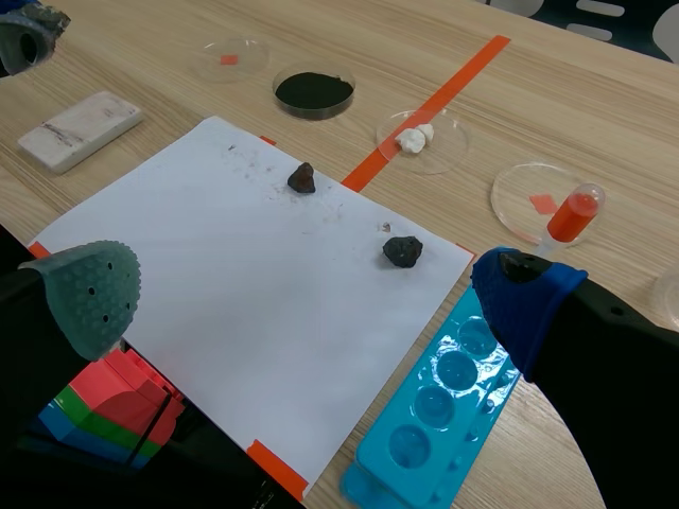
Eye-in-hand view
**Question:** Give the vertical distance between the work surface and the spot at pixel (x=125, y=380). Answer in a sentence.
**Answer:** It's 2.4 cm up.

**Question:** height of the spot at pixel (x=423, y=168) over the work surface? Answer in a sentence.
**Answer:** Its height is 0.0 cm.

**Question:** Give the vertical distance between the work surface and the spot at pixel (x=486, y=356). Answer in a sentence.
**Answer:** It's 2.3 cm up.

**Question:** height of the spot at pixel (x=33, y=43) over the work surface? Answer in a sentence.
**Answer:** Its height is 15.6 cm.

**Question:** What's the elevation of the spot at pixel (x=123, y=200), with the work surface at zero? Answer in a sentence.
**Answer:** It's 0.0 cm up.

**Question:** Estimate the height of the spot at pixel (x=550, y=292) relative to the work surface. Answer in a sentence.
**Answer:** It's 20.3 cm up.

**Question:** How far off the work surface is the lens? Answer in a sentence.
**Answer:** The camera is at 28.0 cm.

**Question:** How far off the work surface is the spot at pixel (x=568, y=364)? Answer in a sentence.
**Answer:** It's 19.9 cm up.

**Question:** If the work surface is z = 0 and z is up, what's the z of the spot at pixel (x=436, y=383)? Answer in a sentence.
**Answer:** Its height is 2.9 cm.

